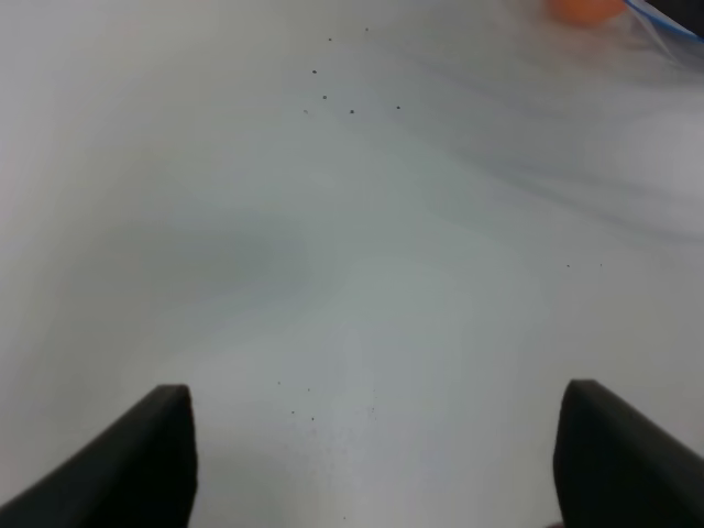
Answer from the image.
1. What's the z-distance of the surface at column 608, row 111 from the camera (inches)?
Approximately 20.0 in.
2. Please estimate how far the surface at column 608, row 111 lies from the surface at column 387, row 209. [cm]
Around 19.6 cm, point to point.
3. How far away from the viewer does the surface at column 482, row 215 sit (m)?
Around 0.453 m.
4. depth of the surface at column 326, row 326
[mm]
Roughly 403 mm from the viewpoint.
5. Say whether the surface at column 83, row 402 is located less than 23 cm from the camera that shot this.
No.
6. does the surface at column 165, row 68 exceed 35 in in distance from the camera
No.
